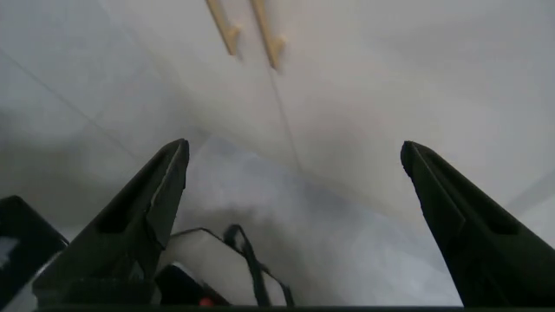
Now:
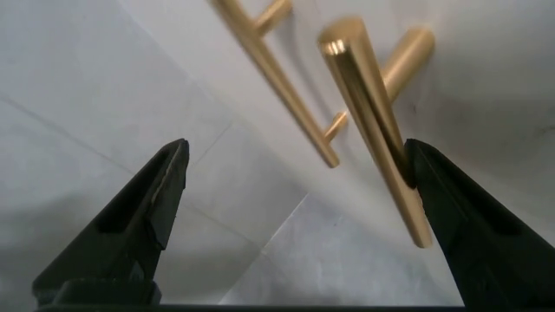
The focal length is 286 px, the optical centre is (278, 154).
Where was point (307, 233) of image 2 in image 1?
[209, 168]
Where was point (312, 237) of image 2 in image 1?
[213, 170]
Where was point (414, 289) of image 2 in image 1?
[286, 188]
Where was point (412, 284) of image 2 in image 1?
[285, 185]
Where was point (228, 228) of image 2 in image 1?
[142, 161]
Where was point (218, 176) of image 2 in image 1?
[135, 110]
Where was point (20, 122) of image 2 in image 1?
out of view
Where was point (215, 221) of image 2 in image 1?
[131, 153]
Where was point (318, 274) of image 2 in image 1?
[220, 195]
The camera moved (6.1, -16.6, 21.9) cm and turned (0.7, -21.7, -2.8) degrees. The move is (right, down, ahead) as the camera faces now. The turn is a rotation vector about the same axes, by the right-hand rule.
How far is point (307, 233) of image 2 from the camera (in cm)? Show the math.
Same point in image 1: (209, 168)
Lens distortion: small
Without the rotation = (209, 168) rotated by (-0.7, 21.7, 2.8) degrees = (318, 171)
Disparity in y = 171 − 233 = -62 px
Pixels from centre = 171 − 154 = 17 px
Depth = (focal length × move down − pixels from centre × move ahead) / disparity = (286 × (-16.6) − 17 × 21.9) / (-62) = (-4747.6 − 372.3) / (-62) = -5119.9 / (-62) = 82.6 cm
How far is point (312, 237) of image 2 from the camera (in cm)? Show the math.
Same point in image 1: (213, 170)
Lens distortion: small
Without the rotation = (213, 170) rotated by (-0.7, 21.7, 2.8) degrees = (322, 173)
Disparity in y = 173 − 237 = -64 px
Pixels from centre = 173 − 154 = 19 px
Depth = (focal length × move down − pixels from centre × move ahead) / disparity = (286 × (-16.6) − 19 × 21.9) / (-64) = (-4747.6 − 416.1) / (-64) = -5163.7 / (-64) = 80.7 cm
